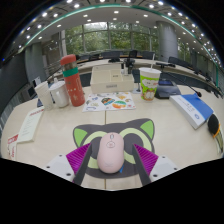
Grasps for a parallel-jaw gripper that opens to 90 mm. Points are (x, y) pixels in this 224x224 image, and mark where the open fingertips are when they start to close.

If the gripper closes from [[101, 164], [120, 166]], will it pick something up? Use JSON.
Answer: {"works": false, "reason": "too_narrow"}

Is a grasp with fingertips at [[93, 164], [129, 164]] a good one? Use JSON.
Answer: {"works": true}

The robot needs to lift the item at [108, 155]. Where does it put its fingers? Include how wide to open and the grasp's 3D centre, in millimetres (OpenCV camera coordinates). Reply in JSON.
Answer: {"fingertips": [[95, 153], [128, 154]], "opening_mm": 78, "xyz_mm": [-1, 98, 186]}

